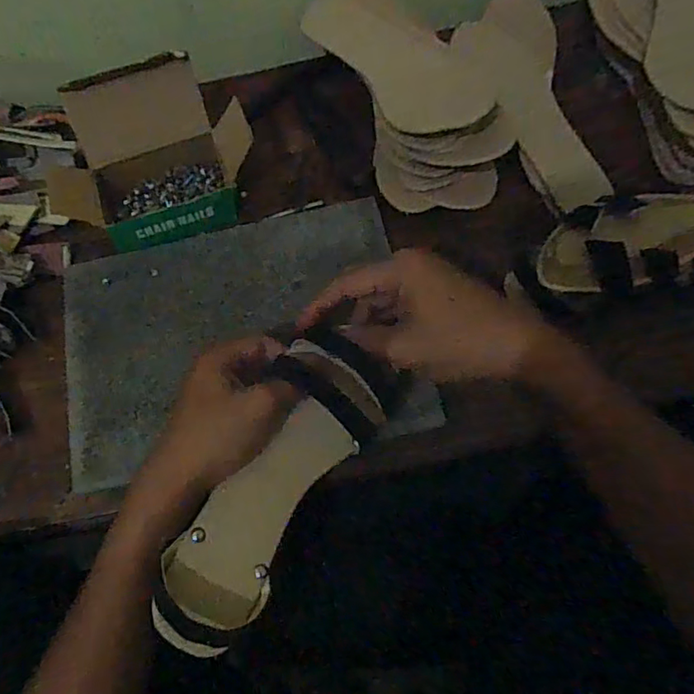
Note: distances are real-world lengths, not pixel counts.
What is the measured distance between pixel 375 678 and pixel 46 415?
0.333 metres

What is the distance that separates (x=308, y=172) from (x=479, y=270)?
7.36 inches

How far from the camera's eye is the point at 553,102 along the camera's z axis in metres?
0.567

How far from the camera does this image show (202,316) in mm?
452

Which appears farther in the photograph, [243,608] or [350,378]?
[350,378]

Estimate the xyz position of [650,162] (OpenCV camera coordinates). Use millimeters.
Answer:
(272, -168, 564)

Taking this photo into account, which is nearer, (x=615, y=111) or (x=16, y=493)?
(x=16, y=493)

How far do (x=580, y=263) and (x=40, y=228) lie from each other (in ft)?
1.537

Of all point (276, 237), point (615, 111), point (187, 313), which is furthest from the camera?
point (615, 111)

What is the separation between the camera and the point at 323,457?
372 mm

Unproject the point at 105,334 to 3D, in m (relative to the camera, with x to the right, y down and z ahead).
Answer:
(-0.212, -0.009, 0.440)

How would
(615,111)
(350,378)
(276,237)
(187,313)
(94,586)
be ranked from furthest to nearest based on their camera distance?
(615,111) → (276,237) → (187,313) → (350,378) → (94,586)

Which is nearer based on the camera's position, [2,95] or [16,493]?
[16,493]

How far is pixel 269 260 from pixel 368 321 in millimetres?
165

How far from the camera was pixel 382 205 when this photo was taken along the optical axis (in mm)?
508

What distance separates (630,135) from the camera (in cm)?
57.1

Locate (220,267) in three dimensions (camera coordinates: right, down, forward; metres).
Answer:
(-0.119, -0.069, 0.478)

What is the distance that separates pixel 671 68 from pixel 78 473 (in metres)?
0.598

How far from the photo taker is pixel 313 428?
14.68 inches

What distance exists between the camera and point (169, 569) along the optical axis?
293 mm

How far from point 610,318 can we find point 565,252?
60 mm

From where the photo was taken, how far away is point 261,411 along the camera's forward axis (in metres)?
0.324

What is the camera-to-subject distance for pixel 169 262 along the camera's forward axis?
0.474 m
